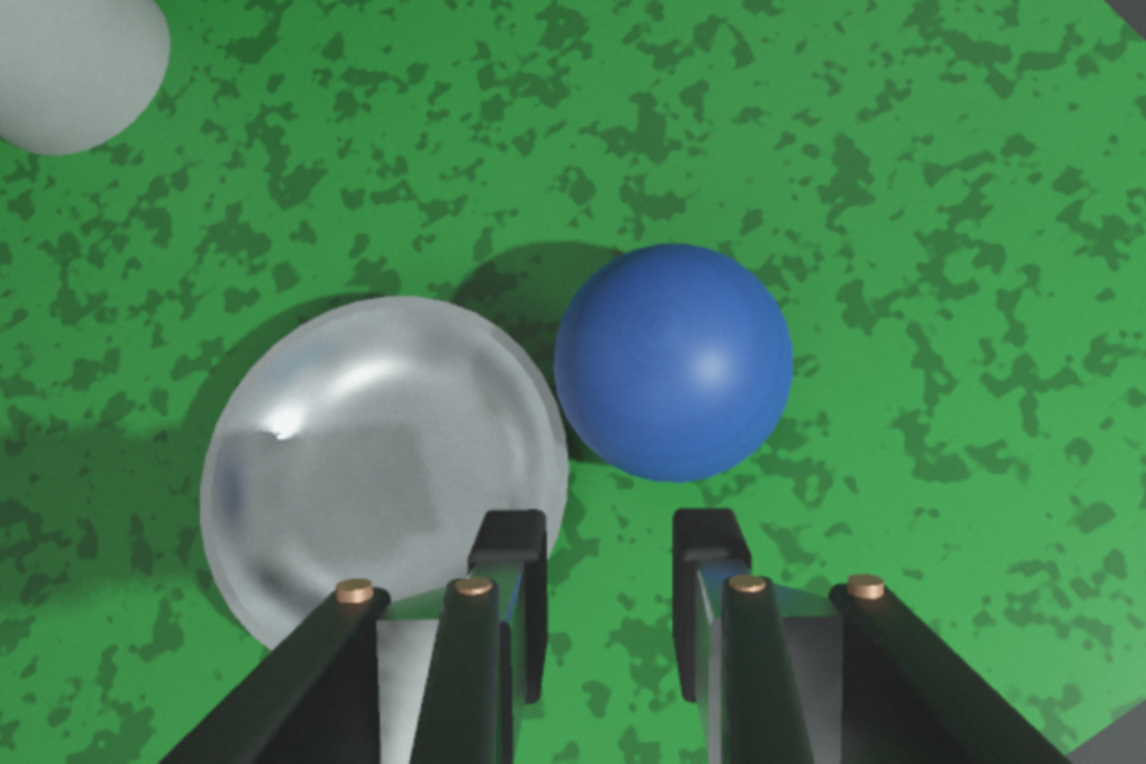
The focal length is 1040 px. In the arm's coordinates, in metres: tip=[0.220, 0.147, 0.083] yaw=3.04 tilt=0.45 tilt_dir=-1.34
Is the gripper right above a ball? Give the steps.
Ball: pixel (673, 362)
Going straight down, the gripper lands at: (667, 602)
Error right in the picture ≈ 0.007 m
Error up in the picture ≈ 0.047 m
Picture right, in the arm's axes = (cos(yaw), sin(yaw)) = (cos(3.04), sin(3.04)) = (-0.995, 0.101)
Picture up, in the arm's axes = (-sin(yaw), cos(yaw)) = (-0.101, -0.995)
Move = error right × picture right + error up × picture up = 0.007 × (-0.995, 0.101) + 0.047 × (-0.101, -0.995) = (-0.012, -0.046) m
Target = tip + move = (0.220, 0.147) + (-0.012, -0.046) = (0.208, 0.101) m
Length of the move = √((-0.012)² + (-0.046)²) = 0.048 m
Lined up (within 0.02 m)? 0.048 ≥ 0.02, so no
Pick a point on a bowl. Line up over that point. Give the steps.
Bowl: pixel (373, 458)
Going straight down, the gripper lands at: (667, 602)
Error right in the picture ≈ -0.078 m
Error up in the picture ≈ 0.038 m
Picture right, in the arm's axes = (cos(yaw), sin(yaw)) = (cos(3.04), sin(3.04)) = (-0.995, 0.101)
Picture up, in the arm's axes = (-sin(yaw), cos(yaw)) = (-0.101, -0.995)
Move = error right × picture right + error up × picture up = -0.078 × (-0.995, 0.101) + 0.038 × (-0.101, -0.995) = (0.074, -0.046) m
Target = tip + move = (0.220, 0.147) + (0.074, -0.046) = (0.294, 0.101) m
Length of the move = √(0.074² + (-0.046)²) = 0.087 m
Lined up before moving (within 0.02 m)? 0.087 ≥ 0.02, so no
